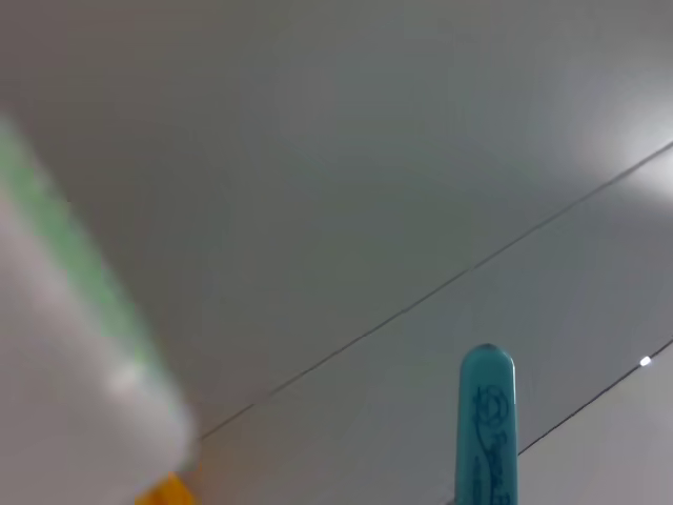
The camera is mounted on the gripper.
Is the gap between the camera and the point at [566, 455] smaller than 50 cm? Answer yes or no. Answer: no
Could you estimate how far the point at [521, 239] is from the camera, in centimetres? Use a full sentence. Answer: From the lens, the point at [521, 239] is about 60.4 cm away.
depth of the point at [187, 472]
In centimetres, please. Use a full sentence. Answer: The distance from the camera to the point at [187, 472] is 53.8 cm.
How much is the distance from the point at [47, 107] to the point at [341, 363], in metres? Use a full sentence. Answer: Between the point at [47, 107] and the point at [341, 363], the distance is 0.331 m.
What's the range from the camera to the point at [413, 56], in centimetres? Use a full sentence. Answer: Measured from the camera, the point at [413, 56] is 42.7 cm away.
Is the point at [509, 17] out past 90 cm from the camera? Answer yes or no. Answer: no
